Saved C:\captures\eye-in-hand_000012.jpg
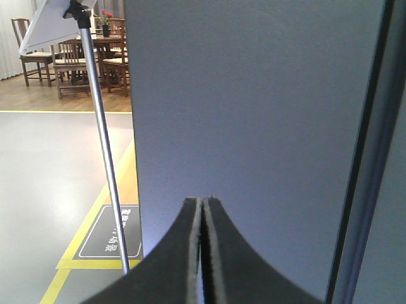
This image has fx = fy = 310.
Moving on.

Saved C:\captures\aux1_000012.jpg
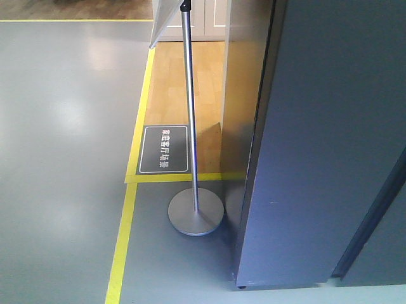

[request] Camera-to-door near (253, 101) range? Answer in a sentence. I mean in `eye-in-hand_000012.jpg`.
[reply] I'd say 20.1 inches.
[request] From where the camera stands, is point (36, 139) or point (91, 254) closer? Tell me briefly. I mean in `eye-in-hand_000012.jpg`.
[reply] Going with point (91, 254).
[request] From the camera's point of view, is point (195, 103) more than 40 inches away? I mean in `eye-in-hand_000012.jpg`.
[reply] no
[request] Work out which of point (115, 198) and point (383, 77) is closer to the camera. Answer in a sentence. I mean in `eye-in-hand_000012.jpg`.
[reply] It's point (383, 77).
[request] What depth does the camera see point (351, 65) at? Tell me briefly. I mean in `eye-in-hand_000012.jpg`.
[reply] About 18.9 inches from the camera.
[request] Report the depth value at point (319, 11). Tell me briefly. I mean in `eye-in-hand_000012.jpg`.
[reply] Depth: 17.7 inches.
